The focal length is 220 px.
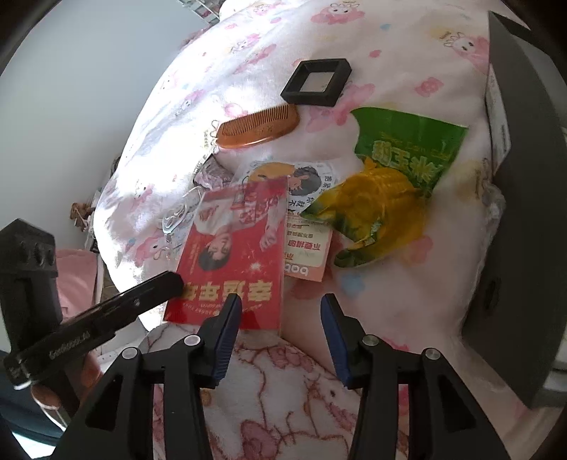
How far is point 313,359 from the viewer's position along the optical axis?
0.478 feet

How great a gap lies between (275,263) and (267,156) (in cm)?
14.1

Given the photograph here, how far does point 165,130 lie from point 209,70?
17.9 centimetres

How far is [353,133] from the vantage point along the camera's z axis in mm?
178

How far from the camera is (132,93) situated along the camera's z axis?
3.893 feet

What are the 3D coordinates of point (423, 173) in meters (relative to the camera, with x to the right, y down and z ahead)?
(0.097, -0.047, 0.121)

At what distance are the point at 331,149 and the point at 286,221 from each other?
87mm

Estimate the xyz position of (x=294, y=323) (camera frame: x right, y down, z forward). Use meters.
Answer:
(0.010, 0.063, 0.161)

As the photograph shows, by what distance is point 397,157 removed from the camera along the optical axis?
0.463 feet

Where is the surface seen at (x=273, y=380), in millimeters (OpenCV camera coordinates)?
(-5, 83, 112)

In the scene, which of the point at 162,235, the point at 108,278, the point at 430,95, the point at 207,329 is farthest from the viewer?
the point at 108,278

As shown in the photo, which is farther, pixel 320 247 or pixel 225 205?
pixel 225 205

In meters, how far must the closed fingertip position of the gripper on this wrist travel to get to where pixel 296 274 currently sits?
0.025

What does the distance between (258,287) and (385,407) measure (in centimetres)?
10.8

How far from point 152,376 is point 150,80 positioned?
7.035 feet

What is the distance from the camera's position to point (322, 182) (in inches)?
7.29

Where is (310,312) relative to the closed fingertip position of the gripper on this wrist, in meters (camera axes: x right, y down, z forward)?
(0.020, 0.017, 0.029)

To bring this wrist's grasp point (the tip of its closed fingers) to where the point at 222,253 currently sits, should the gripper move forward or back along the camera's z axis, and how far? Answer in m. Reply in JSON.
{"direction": "forward", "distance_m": 0.032}

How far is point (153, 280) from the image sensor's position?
0.132 metres

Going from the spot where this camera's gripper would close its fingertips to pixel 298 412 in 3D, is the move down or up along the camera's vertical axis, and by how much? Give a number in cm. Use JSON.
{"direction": "down", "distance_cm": 6.1}

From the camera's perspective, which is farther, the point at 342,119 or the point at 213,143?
the point at 213,143

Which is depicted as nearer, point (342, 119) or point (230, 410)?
point (230, 410)

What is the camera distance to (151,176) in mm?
339

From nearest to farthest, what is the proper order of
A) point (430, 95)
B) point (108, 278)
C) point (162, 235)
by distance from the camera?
point (430, 95) → point (162, 235) → point (108, 278)

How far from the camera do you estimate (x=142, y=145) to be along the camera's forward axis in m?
0.388

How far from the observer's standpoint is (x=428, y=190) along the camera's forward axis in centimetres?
11.8

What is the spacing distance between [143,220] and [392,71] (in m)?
0.404
